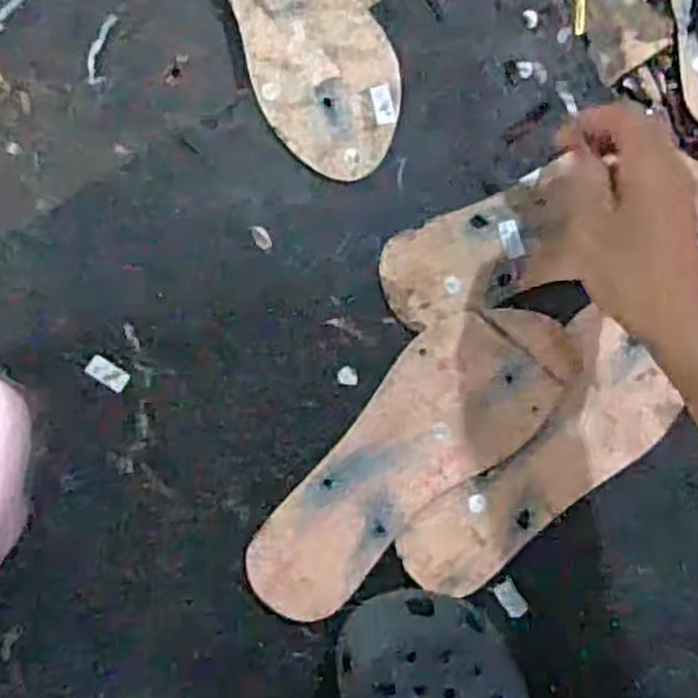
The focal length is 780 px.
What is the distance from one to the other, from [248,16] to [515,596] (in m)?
0.40

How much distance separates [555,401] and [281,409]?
0.17m

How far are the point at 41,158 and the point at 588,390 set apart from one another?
0.37 m

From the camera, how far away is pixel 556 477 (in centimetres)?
51.5

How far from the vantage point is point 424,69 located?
48.3 centimetres

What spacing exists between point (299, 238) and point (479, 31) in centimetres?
17.9

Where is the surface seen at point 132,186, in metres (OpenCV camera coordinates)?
(-0.132, -0.101, 0.484)

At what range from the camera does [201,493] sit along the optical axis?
1.656 ft

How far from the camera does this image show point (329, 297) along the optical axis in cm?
49.5

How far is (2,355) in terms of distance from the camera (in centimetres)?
48.4

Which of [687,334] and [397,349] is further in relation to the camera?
[397,349]

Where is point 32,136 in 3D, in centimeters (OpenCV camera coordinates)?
(-19.2, -13.1, 47.9)

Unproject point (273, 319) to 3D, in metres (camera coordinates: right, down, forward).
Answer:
(-0.046, -0.020, 0.497)

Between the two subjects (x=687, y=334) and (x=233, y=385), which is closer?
(x=687, y=334)

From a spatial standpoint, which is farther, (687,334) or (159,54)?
(159,54)

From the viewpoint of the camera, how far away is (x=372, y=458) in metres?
0.50

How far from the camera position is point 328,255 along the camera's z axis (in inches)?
19.35

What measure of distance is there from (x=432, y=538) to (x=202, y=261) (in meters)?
0.22

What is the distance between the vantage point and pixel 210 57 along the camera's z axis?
0.48m

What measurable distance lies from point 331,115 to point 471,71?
0.10 m

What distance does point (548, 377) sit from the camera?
49.8 cm
